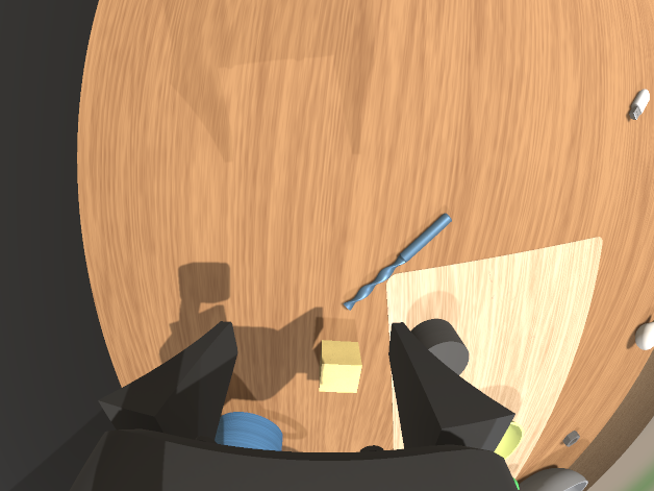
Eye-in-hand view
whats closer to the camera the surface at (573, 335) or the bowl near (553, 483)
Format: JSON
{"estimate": "surface at (573, 335)"}

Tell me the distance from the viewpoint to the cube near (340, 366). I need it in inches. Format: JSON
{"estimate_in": 7.7}

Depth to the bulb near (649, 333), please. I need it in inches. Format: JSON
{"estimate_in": 8.3}

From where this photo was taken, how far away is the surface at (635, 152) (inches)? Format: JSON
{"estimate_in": 6.7}

